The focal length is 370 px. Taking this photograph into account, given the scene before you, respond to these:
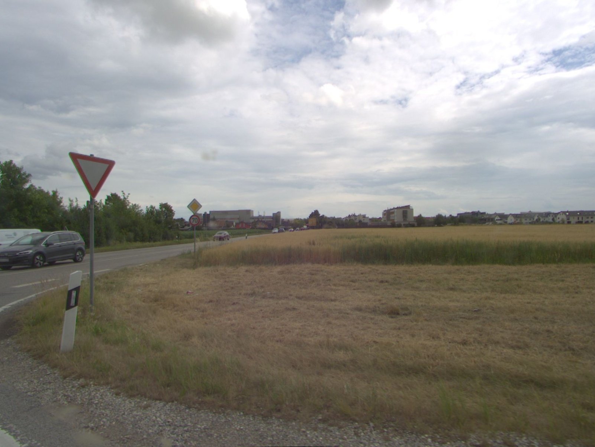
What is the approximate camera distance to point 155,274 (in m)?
12.2

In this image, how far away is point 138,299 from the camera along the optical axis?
7860mm

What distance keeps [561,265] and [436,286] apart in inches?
284

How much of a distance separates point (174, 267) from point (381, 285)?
335 inches

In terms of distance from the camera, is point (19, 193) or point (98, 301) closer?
point (98, 301)

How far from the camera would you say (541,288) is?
32.0 ft

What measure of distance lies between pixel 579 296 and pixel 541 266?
5757 millimetres

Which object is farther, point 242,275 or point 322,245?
point 322,245

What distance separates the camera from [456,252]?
53.4 feet

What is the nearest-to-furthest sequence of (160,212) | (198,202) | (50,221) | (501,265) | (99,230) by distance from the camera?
1. (501,265)
2. (198,202)
3. (50,221)
4. (99,230)
5. (160,212)

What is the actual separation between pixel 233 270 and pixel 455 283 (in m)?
7.49

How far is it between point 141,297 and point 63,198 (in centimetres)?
4017

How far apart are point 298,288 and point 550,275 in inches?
323

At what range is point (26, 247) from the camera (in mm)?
16764

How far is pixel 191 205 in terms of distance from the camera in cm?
1970

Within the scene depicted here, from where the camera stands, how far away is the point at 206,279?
420 inches

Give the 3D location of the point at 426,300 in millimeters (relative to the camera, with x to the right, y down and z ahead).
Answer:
(2899, 1648, 8165)

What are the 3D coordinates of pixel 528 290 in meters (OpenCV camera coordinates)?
(6.02, 1.68, 9.50)

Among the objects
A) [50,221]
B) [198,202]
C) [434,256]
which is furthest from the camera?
[50,221]

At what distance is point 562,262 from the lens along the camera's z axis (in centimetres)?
1548

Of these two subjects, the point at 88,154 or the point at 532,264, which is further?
the point at 532,264

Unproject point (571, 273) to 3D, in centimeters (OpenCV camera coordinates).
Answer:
(894, 159, 1189)

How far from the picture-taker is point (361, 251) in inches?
632
